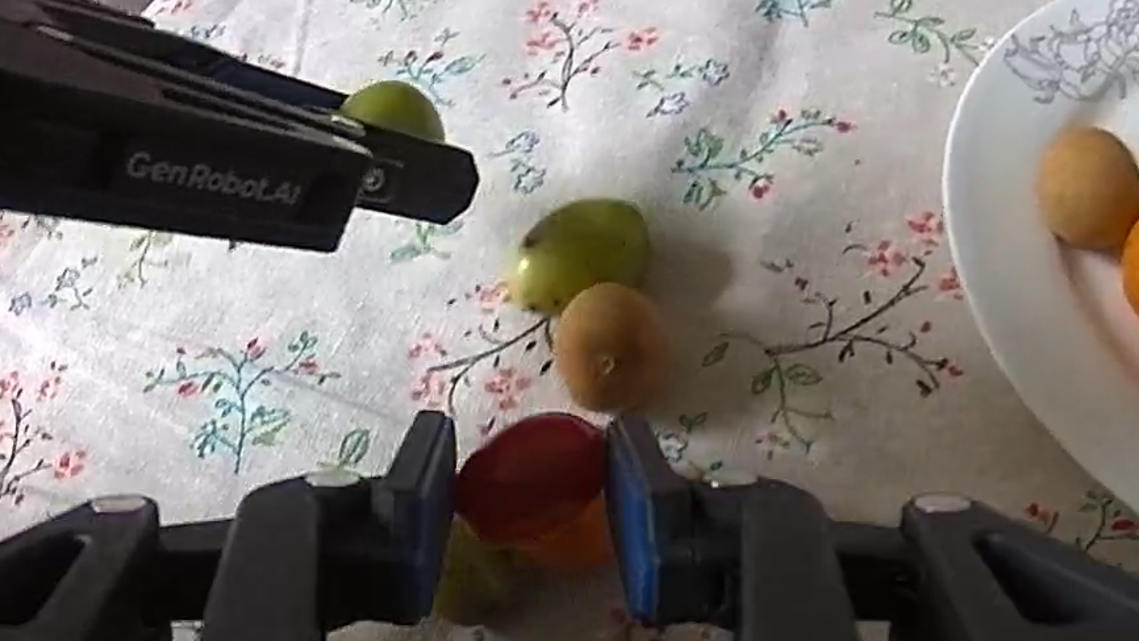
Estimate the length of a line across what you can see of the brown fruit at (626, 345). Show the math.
Real span: about 2.7 cm
Edge pixels: (553, 359), (667, 338)
Span in pixels = sqrt((667 - 553)^2 + (359 - 338)^2) = 116 px
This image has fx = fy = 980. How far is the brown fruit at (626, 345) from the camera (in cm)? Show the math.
Depth = focal length * real span / span in pixels = 980 * 2.7 / 116 = 22.8 cm
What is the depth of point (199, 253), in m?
0.30
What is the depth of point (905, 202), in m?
0.25
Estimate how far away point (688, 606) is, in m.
0.10
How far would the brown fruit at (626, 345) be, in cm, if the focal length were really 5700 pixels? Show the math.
Depth = focal length * real span / span in pixels = 5700 * 2.7 / 116 = 132.7 cm
